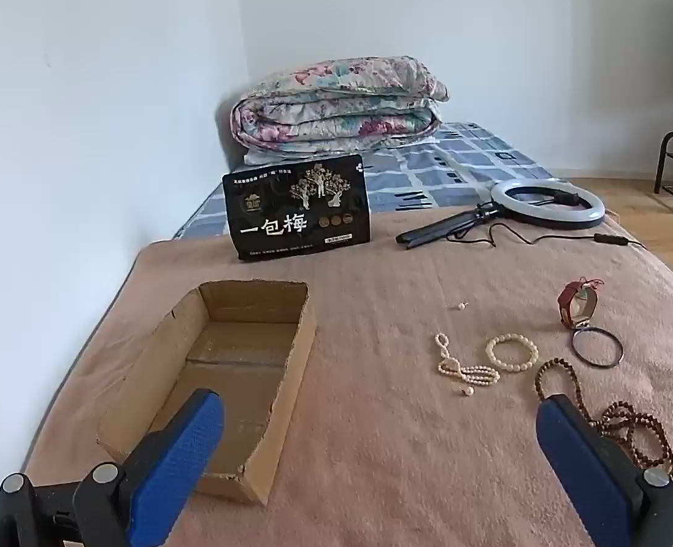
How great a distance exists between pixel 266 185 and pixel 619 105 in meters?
2.001

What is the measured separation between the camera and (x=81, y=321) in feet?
1.685

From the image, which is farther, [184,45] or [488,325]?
[184,45]

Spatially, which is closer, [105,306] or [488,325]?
[488,325]

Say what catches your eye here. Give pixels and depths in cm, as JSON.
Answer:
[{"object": "box", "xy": [228, 365], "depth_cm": 42.5}]

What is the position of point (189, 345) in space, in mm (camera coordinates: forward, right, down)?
(456, -191, 91)

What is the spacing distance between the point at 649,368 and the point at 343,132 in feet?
3.718

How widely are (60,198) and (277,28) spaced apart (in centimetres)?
135.9

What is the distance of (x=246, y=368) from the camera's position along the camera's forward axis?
1.372 ft

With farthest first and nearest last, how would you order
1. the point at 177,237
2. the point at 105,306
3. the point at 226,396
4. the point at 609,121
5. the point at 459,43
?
the point at 609,121 > the point at 459,43 > the point at 177,237 > the point at 105,306 > the point at 226,396

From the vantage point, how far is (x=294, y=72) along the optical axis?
114.6 centimetres

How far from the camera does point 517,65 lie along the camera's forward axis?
4.765 feet

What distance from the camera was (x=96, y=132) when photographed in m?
0.564

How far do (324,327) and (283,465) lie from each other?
0.644ft

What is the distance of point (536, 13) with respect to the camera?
4.247 ft

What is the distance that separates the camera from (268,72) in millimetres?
1531

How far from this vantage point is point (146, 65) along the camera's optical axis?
2.352ft

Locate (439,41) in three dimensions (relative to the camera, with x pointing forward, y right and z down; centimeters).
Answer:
(143.1, 43.5, -105.5)
